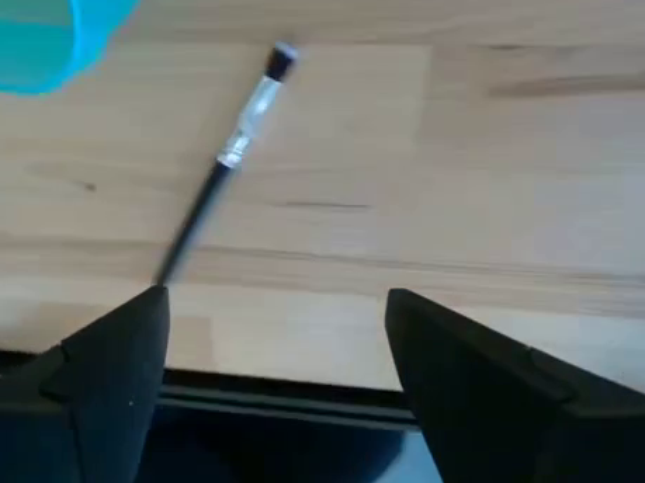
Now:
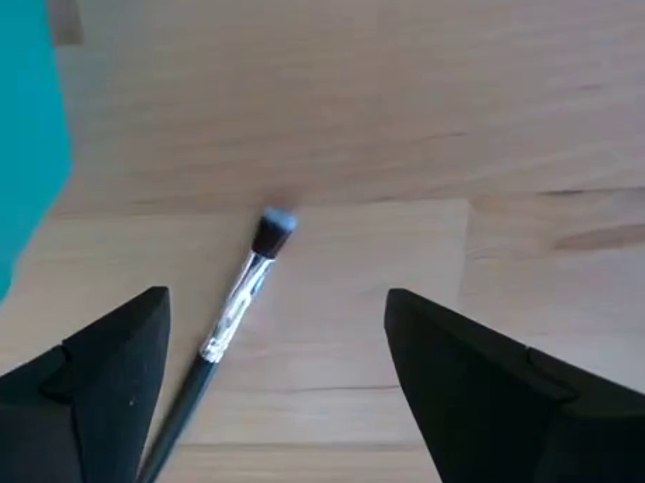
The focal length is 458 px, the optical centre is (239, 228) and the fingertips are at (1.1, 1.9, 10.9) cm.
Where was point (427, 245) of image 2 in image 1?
[397, 84]
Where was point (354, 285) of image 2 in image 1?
[340, 113]
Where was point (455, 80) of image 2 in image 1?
out of view
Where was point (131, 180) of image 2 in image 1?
[180, 11]
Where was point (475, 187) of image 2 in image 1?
[440, 36]
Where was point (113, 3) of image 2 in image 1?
out of view
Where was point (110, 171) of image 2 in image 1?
[165, 4]
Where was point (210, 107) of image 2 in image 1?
out of view
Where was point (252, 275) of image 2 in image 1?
[262, 96]
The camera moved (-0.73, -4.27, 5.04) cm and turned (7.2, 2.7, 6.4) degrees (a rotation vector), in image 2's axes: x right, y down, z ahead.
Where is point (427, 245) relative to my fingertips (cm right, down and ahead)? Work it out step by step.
Match in image 1: (397, 84)
Lens distortion: small
With the camera's turn undone = (397, 84) rotated by (-7.2, -2.7, -6.4) degrees = (356, 132)
Disparity in y = 132 - 245 = -113 px
Pixels from centre = 132 - 228 = -96 px
Depth = (focal length * move down - pixels from centre * move ahead) / disparity = (458 * (-4.27) - (-96) * 5.04) / (-113) = (-1955.66 - (-483.84)) / (-113) = -1471.82 / (-113) = 13.0 cm
Right of the camera = (x - centre x) * depth / focal length = (427 - 239) * 13.0 / 458 = 5.3 cm
Down from the camera = (y - centre y) * depth / focal length = (245 - 228) * 13.0 / 458 = 0.5 cm
Offset = (right, down, depth) - fingertips = (5.3, 0.5, 13.0) - (1.1, 1.9, 10.9) = (4.2, -1.4, 2.1) cm
If I closed now, would that point be between the fingertips? no
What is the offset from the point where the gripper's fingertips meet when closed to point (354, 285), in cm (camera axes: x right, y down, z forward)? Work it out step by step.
Match in image 1: (340, 113)
Lens distortion: small
With the camera's turn undone = (340, 113) rotated by (-7.2, -2.7, -6.4) degrees = (306, 164)
Disparity in y = 164 - 285 = -121 px
Pixels from centre = 164 - 228 = -64 px
Depth = (focal length * move down - pixels from centre * move ahead) / disparity = (458 * (-4.27) - (-64) * 5.04) / (-121) = (-1955.66 - (-322.56)) / (-121) = -1633.1 / (-121) = 13.5 cm
Right of the camera = (x - centre x) * depth / focal length = (354 - 239) * 13.5 / 458 = 3.4 cm
Down from the camera = (y - centre y) * depth / focal length = (285 - 228) * 13.5 / 458 = 1.7 cm
Offset = (right, down, depth) - fingertips = (3.4, 1.7, 13.5) - (1.1, 1.9, 10.9) = (2.3, -0.2, 2.6) cm
If I closed now, would that point be between the fingertips? no
